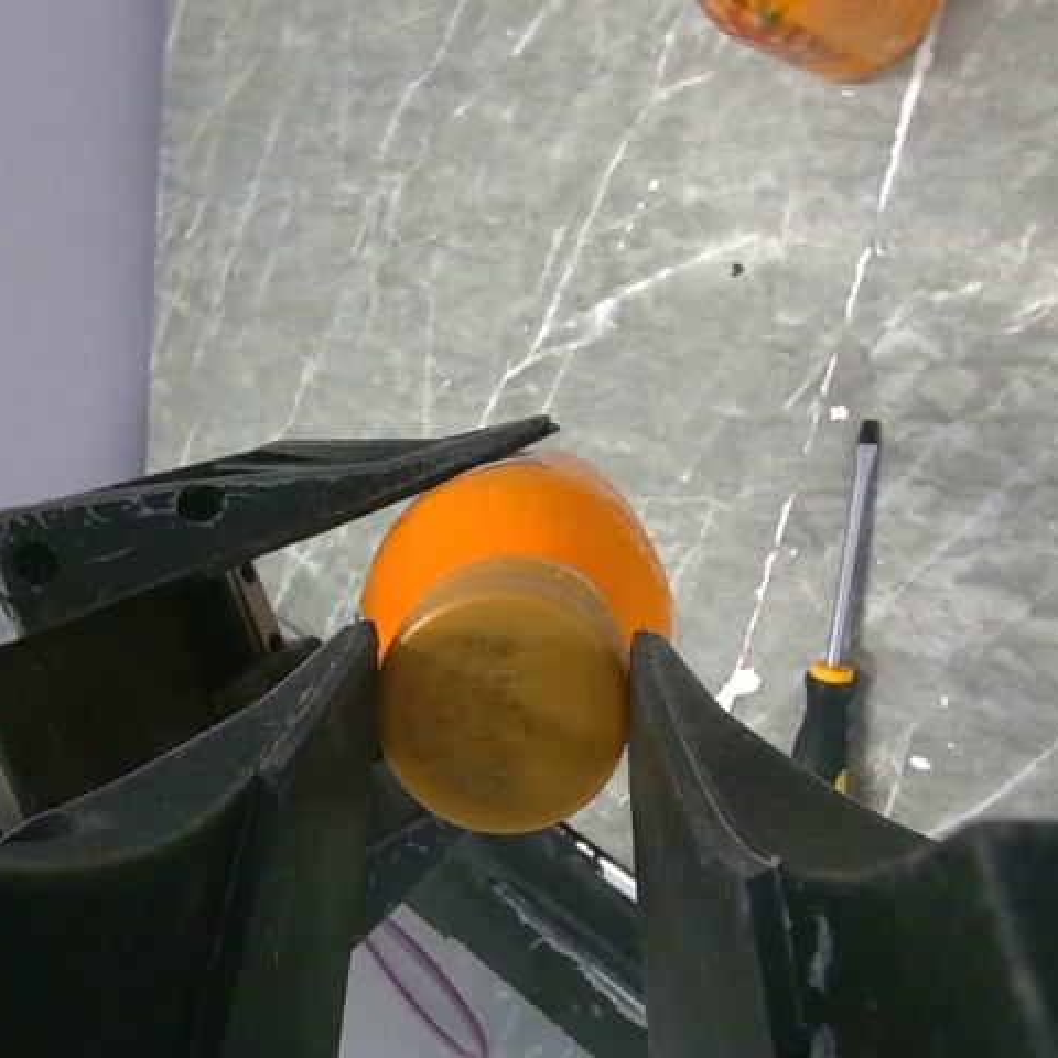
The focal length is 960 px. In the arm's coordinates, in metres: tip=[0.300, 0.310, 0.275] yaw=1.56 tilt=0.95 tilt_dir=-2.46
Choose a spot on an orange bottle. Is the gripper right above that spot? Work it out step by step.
Orange bottle: at (514, 589)
Where the gripper would land: (504, 644)
Error right in the picture ≈ 0.008 m
Error up in the picture ≈ 0.011 m
Picture right, in the arm's axes = (cos(yaw), sin(yaw)) = (cos(1.56), sin(1.56)) = (0.011, 1.000)
Picture up, in the arm's axes = (-sin(yaw), cos(yaw)) = (-1.000, 0.011)
Move = error right × picture right + error up × picture up = 0.008 × (0.011, 1.000) + 0.011 × (-1.000, 0.011) = (-0.011, 0.008) m
Target = tip + move = (0.300, 0.310) + (-0.011, 0.008) = (0.289, 0.318) m
Distance to move = √((-0.011)² + 0.008²) = 0.014 m
Lined up (within 0.02 m)? 0.014 < 0.02, so yes
